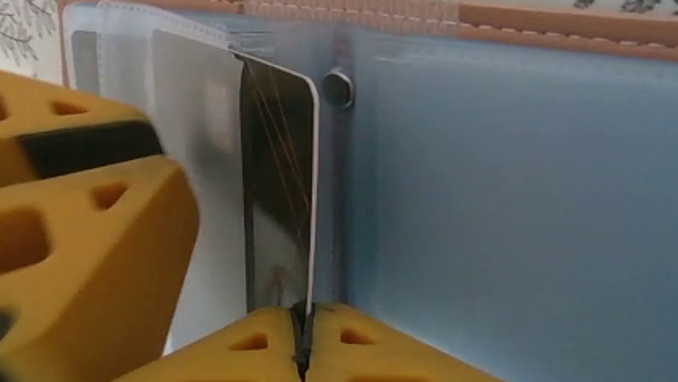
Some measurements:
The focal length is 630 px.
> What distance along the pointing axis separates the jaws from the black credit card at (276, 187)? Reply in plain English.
0.023 meters from the fingertips.
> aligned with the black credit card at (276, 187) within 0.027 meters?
yes
